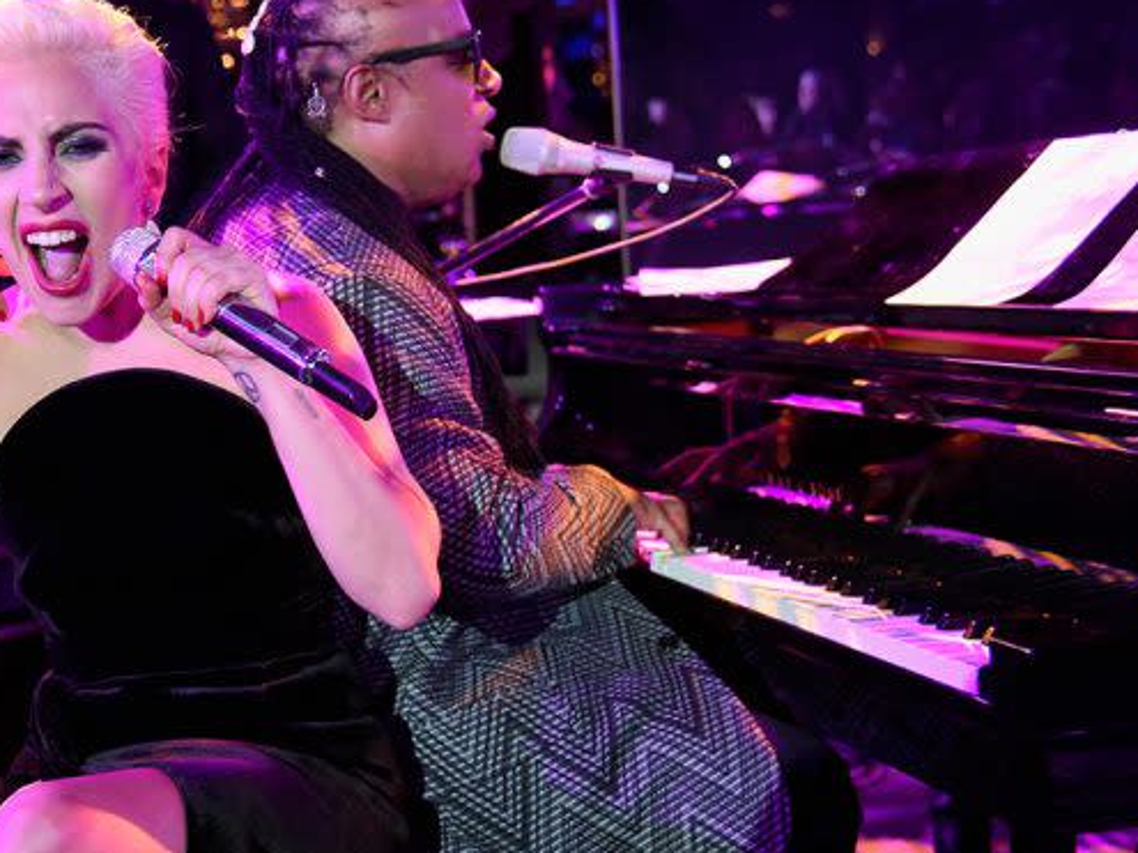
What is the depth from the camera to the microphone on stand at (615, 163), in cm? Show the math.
Edge pixels: (498, 155), (698, 174)
Actual size across the line of sight ≈ 30.7 cm
Size in the image = √((698 − 498)² + (174 − 155)²) = 201 px
Focal length ≈ 1820 px
Distance from the camera = focal length × actual size / size in the image = 1820 × 30.7 / 201 = 278.0 cm
